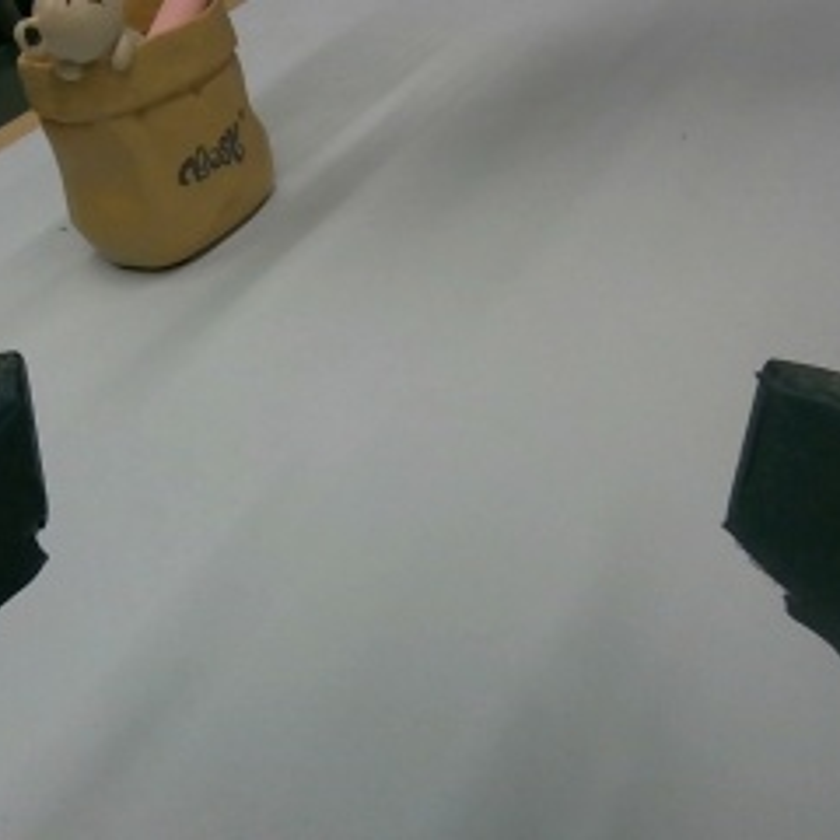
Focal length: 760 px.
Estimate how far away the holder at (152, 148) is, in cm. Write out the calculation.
True size ≈ 7.4 cm
Edge pixels: (51, 145), (250, 103)
Size in pixels = √((250 − 51)² + (145 − 103)²) = 203 px
Distance from the camera = focal length × true size ÷ size in pixels = 760 × 7.4 ÷ 203 = 27.7 cm
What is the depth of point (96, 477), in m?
0.22
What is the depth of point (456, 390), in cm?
21.2
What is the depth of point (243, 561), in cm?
18.6
